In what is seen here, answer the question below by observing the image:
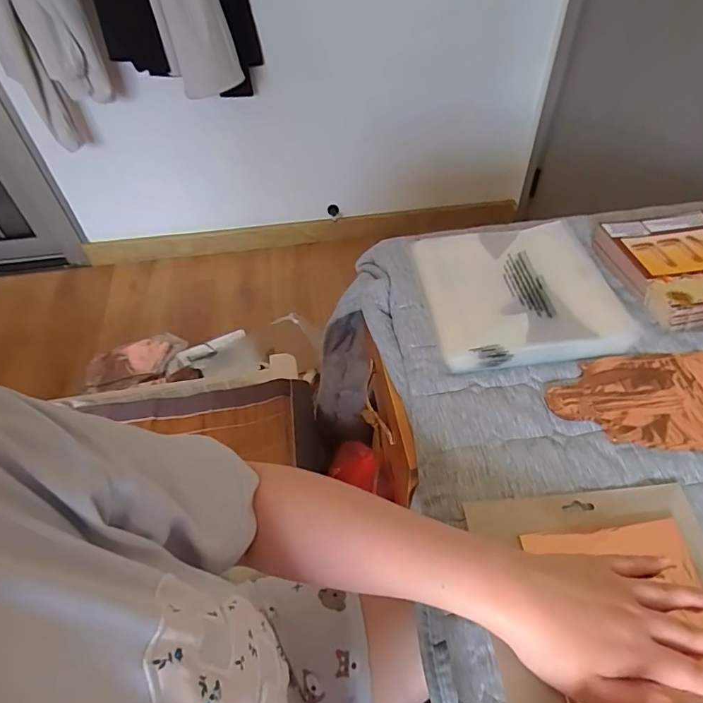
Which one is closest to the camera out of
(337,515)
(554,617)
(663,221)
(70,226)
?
(554,617)

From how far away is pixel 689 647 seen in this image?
11.64 inches

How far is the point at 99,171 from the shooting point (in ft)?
4.964

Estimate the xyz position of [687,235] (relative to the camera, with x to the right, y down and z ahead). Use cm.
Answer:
(43.8, -15.0, 59.2)

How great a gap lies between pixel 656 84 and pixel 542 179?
0.458 metres

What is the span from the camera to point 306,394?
0.922 m

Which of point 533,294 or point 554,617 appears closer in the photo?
point 554,617

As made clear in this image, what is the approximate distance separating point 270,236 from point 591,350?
1.453 metres

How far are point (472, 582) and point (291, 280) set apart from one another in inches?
57.99

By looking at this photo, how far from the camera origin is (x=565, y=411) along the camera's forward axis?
45.6cm

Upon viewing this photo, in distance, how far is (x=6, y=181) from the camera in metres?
1.467

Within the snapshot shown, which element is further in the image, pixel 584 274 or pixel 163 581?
pixel 584 274

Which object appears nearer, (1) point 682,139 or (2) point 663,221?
(2) point 663,221

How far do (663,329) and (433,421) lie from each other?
300 millimetres

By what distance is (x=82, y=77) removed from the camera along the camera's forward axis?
3.848 ft

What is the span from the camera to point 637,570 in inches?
13.10

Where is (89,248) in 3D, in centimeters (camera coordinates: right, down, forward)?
(-84.7, -33.1, 164.8)

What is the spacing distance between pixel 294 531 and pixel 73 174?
1483 mm

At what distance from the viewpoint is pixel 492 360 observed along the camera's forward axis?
49.1 cm

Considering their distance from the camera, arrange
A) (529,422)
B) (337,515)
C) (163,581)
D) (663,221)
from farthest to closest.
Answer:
(663,221) → (529,422) → (337,515) → (163,581)

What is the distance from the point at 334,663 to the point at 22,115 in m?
1.414

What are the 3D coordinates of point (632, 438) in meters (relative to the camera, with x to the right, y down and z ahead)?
(0.269, 0.084, 0.430)

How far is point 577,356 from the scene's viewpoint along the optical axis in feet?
1.638
